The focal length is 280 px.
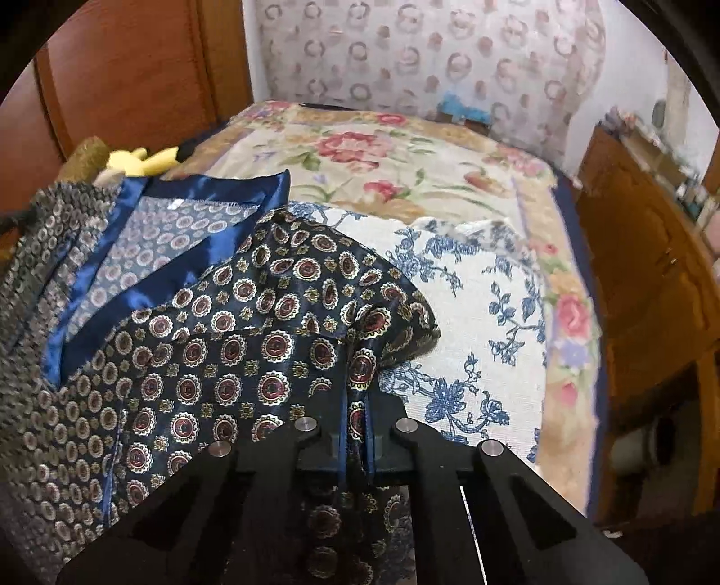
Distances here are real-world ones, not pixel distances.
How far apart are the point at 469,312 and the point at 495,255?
2.27 inches

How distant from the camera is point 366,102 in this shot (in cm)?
155.8

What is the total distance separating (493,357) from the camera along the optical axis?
135mm

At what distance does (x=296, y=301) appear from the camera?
14.0 cm

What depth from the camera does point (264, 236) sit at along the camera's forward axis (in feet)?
0.539

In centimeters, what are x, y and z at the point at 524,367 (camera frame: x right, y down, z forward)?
(9.6, 3.9, 13.0)

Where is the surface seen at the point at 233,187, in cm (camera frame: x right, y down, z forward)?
(-10.8, -10.1, 22.1)

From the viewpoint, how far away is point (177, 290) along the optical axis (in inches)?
6.09

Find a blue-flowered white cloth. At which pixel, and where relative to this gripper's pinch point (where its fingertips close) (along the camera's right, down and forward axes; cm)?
(473, 315), offset (6.9, -2.7, 2.1)

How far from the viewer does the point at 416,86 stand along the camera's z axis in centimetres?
135.3

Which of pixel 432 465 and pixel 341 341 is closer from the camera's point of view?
pixel 432 465

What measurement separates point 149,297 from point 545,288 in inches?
26.10

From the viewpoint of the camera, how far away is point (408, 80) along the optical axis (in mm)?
1341

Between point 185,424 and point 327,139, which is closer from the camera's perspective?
point 185,424

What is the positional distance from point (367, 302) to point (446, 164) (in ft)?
2.777

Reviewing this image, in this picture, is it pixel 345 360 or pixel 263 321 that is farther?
pixel 263 321

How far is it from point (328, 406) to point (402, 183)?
0.731 metres

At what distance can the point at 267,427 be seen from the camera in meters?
0.106
